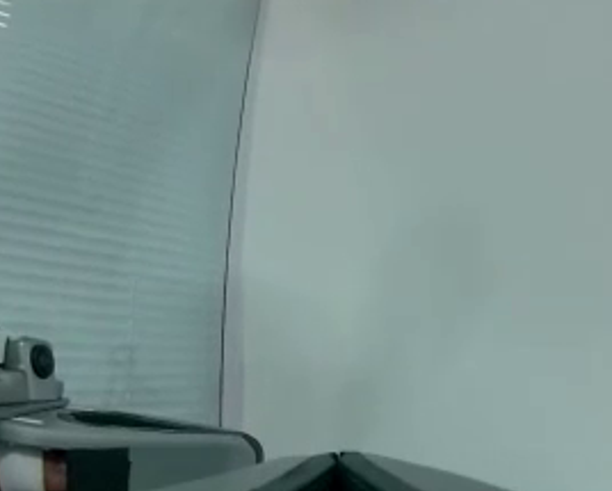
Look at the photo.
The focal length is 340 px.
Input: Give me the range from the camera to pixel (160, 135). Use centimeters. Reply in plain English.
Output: Depth: 70.1cm.
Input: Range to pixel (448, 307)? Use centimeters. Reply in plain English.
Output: Around 61.7cm.
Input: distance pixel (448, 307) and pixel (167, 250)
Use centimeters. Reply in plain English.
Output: I'd say 56.1cm.
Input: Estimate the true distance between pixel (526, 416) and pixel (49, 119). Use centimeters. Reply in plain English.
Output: About 98.5cm, straight-line.
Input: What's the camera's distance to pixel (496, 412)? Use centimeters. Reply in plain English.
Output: 49.4cm, roughly.
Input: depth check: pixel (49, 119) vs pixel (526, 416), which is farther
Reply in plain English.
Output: My answer is pixel (49, 119).
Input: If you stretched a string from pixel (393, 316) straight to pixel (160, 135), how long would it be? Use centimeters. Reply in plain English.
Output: About 62.1cm, straight-line.
